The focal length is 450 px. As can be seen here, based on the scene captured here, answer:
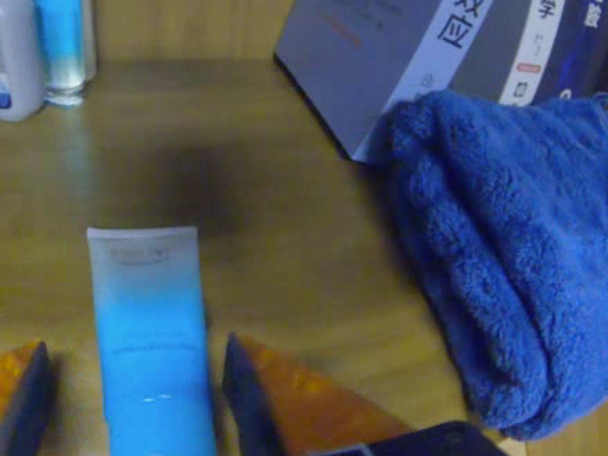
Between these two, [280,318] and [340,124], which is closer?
[280,318]

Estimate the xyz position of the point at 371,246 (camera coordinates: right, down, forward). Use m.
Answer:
(0.033, 0.010, 0.219)

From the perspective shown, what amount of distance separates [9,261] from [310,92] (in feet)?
0.752

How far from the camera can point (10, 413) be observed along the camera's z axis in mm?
86

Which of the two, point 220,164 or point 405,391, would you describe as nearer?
point 405,391

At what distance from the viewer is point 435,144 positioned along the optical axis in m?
0.197

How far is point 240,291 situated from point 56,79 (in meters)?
0.199

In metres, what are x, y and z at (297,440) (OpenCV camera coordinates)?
(0.003, 0.054, 0.093)

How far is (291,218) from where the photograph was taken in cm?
22.2

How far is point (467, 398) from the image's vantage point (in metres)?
0.167

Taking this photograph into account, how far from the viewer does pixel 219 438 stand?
5.39 inches

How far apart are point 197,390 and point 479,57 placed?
0.847ft

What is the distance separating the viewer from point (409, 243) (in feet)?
0.702

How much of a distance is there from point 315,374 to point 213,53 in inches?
12.12

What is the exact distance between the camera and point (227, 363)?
14.5 cm

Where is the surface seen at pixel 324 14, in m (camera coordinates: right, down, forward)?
(0.025, -0.167, 0.288)

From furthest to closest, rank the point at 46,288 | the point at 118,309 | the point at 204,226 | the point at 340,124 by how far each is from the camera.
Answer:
the point at 340,124
the point at 204,226
the point at 46,288
the point at 118,309

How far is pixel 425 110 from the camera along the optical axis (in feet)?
0.657

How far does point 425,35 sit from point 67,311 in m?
0.220

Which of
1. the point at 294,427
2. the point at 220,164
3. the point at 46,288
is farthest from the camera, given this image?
the point at 220,164

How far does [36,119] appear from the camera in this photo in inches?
9.41

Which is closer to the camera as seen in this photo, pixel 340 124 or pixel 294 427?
pixel 294 427

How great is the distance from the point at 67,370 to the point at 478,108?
0.210m
